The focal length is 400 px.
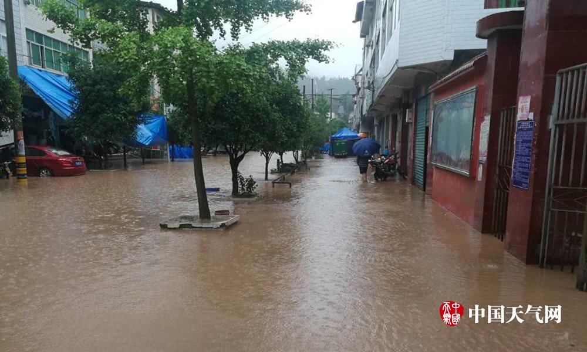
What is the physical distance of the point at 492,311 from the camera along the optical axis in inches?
166

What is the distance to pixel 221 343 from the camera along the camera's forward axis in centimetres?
358

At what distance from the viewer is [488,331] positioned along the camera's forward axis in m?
3.77

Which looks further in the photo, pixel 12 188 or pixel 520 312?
pixel 12 188

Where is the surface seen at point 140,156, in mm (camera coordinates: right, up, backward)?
(-13554, 1691, -35562)

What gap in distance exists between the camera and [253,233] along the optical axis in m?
7.76

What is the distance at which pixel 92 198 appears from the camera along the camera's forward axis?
40.4 feet

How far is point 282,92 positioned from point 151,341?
32.2 ft

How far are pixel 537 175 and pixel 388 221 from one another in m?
3.75

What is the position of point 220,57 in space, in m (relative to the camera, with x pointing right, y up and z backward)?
(-1.28, 2.08, -7.00)

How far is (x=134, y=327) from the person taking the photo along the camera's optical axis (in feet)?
12.7

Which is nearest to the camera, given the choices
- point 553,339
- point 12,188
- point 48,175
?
point 553,339

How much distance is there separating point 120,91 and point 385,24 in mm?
13246

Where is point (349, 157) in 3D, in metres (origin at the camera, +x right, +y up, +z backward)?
(5.74, 1.89, -41.09)

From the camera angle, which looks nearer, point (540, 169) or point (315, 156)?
point (540, 169)

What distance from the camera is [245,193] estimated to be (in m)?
12.6

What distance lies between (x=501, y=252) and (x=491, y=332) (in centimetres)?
296

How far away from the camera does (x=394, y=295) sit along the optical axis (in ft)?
15.3

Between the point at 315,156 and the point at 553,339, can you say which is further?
the point at 315,156

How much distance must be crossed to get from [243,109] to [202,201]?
3.42 meters

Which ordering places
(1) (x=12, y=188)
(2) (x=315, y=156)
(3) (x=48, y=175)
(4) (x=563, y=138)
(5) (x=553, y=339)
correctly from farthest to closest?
(2) (x=315, y=156) > (3) (x=48, y=175) > (1) (x=12, y=188) > (4) (x=563, y=138) > (5) (x=553, y=339)

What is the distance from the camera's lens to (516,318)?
4.03 metres

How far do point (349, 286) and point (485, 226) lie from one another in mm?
3976
